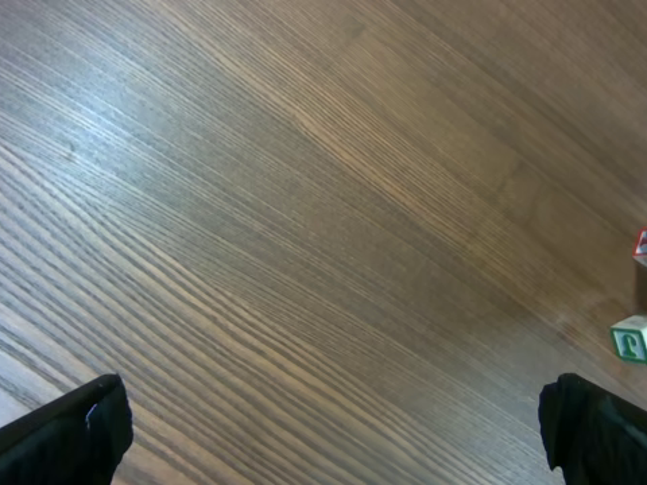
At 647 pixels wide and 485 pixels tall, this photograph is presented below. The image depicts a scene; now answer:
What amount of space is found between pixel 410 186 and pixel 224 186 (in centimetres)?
13.6

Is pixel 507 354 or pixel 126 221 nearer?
pixel 126 221

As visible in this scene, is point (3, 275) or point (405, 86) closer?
point (3, 275)

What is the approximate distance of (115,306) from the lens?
0.887ft

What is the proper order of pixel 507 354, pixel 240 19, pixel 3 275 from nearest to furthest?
pixel 3 275
pixel 240 19
pixel 507 354

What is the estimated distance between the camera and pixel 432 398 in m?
0.315

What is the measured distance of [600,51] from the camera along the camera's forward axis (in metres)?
0.391

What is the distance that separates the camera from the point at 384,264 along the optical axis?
317 mm

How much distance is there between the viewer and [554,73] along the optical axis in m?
0.374

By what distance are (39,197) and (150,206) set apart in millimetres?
62

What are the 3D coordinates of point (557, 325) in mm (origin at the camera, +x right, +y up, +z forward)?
(191, -68, 348)

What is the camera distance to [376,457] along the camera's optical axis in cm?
30.0

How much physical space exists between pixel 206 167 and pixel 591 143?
0.328 metres

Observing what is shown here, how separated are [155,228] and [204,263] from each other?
0.037 m

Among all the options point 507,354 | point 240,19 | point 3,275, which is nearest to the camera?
point 3,275

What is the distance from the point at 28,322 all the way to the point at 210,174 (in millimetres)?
137

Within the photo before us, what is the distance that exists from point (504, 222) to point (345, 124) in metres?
0.150

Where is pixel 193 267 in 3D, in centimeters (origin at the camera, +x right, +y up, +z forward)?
(-8.3, -1.6, 28.4)

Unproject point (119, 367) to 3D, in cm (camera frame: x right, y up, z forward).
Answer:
(-12.3, -7.5, 26.8)

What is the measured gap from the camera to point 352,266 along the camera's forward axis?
31.0 centimetres

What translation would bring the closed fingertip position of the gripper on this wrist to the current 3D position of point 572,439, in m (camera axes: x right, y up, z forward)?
(0.047, -0.006, -0.010)

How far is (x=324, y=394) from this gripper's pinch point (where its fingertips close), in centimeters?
21.2

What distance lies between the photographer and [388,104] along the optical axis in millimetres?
331

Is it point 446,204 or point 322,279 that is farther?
point 446,204

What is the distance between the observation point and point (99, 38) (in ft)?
0.934

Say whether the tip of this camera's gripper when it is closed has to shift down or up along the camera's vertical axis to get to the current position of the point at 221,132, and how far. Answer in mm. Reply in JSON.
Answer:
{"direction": "up", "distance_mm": 108}

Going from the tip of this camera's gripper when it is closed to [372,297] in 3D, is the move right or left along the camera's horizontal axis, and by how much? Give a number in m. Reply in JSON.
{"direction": "right", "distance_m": 0.032}
